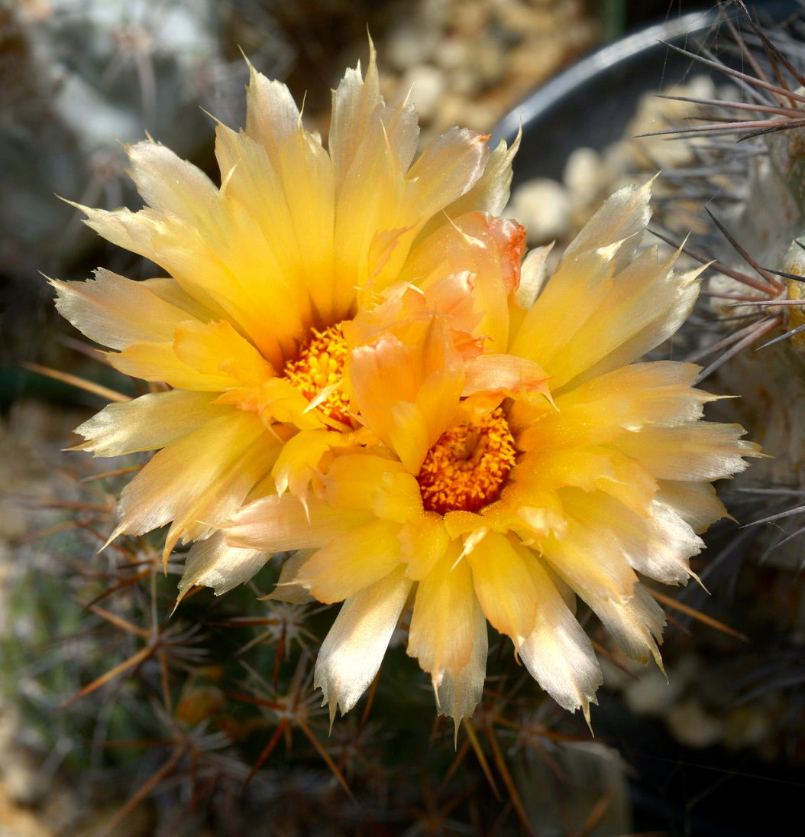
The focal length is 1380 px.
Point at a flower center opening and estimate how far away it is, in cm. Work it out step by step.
Position in the image: (468, 465)
Edge pixels: (425, 510), (507, 423)
Apparent span = sqrt((507 - 425)^2 + (510 - 423)^2) = 120 px
Actual span: about 1.3 cm
Depth = focal length * actual span / apparent span = 1380 * 1.3 / 120 = 14.9 cm
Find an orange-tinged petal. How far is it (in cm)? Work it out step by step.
Position in the image: (466, 679)
Edge pixels: (456, 731), (483, 611)
Apparent span = sqrt((483 - 456)^2 + (731 - 611)^2) = 123 px
Actual span: about 1.2 cm
Depth = focal length * actual span / apparent span = 1380 * 1.2 / 123 = 13.5 cm
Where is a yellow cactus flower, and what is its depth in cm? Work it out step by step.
Position in the image: (509, 477)
Edge pixels: (317, 682), (697, 272)
Apparent span = sqrt((697 - 317)^2 + (682 - 272)^2) = 559 px
Actual span: about 5.6 cm
Depth = focal length * actual span / apparent span = 1380 * 5.6 / 559 = 13.8 cm
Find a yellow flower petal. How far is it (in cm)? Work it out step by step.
Position in the image: (198, 478)
Edge pixels: (113, 536), (265, 432)
Apparent span = sqrt((265 - 113)^2 + (536 - 432)^2) = 184 px
Actual span: about 1.9 cm
Depth = focal length * actual span / apparent span = 1380 * 1.9 / 184 = 14.2 cm
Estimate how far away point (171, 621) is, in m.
0.180
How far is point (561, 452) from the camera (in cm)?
14.1
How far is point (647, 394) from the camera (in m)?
0.139
